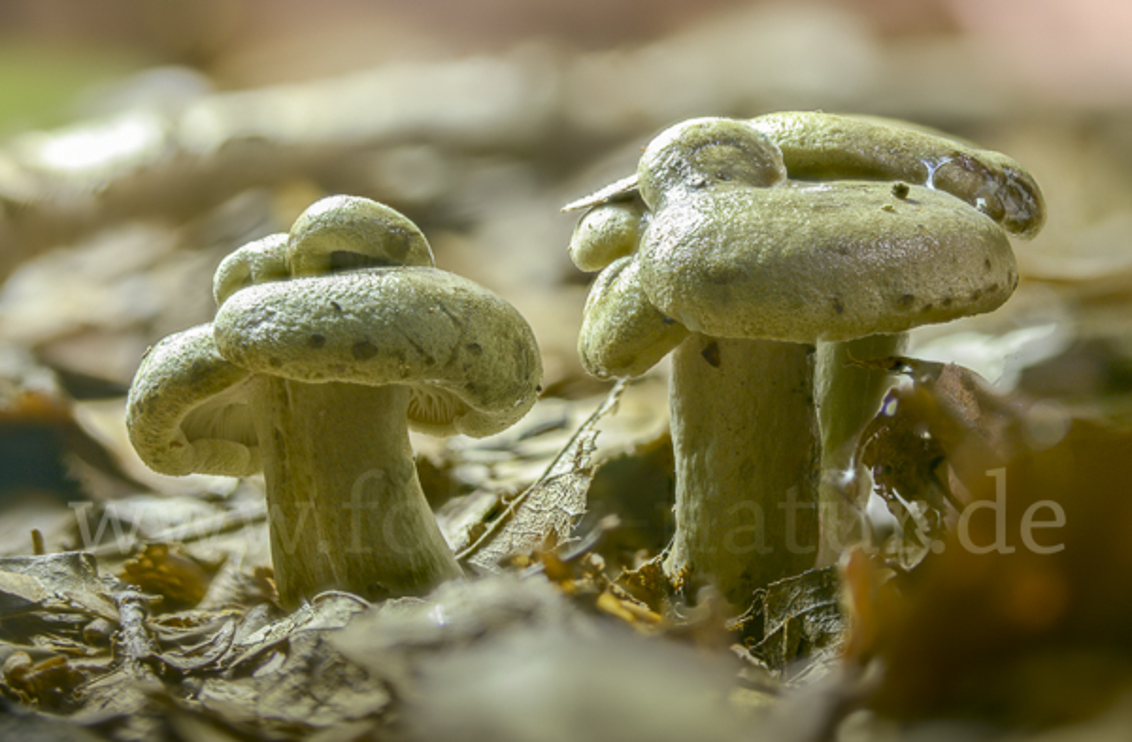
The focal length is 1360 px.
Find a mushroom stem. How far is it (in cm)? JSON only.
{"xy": [744, 463], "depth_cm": 24.2}
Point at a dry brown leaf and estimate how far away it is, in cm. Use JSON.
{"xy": [544, 501], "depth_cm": 25.9}
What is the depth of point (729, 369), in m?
0.24
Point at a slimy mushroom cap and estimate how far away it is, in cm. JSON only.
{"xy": [823, 261], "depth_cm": 19.9}
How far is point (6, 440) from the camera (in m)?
0.34
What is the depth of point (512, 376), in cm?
23.0
